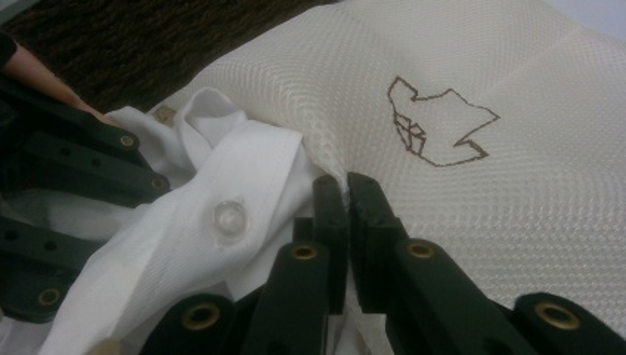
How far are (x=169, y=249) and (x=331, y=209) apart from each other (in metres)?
0.047

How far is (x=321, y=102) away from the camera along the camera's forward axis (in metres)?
0.137

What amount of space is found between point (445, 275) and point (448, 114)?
0.526 ft

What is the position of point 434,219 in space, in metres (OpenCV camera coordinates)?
(0.052, 0.018, 0.137)

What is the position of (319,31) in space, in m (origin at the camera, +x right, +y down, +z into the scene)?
(0.004, -0.081, 0.178)

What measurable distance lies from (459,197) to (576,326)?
0.100 meters

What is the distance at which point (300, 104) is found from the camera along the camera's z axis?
12.7cm

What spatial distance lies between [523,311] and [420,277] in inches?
0.71

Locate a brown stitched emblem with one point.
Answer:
(434, 124)

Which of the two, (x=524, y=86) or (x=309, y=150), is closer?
(x=309, y=150)

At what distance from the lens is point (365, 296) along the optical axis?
0.250 ft

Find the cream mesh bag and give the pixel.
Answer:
(479,222)

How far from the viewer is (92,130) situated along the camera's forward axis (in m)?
0.138

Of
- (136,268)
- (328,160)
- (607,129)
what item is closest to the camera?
(136,268)

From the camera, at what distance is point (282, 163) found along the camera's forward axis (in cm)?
11.3

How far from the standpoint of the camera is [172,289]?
0.089 metres

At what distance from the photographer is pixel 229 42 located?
0.229 metres

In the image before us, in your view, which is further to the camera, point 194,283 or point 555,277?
point 555,277

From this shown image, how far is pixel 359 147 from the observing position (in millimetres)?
151
